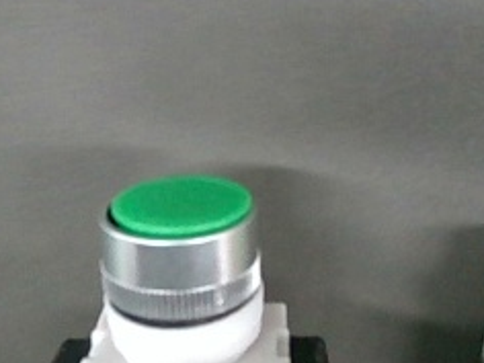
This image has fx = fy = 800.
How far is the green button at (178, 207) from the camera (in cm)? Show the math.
Physical size ≈ 2.4 cm
Endpoints: (111, 214), (252, 200)
Size in the image = √((252 - 111)² + (214 - 200)²) = 142 px
Depth = focal length · physical size / size in the image = 800 · 2.4 / 142 = 13.5 cm
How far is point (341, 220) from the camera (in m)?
0.171
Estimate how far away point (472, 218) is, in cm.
16.8
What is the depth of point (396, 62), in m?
0.160
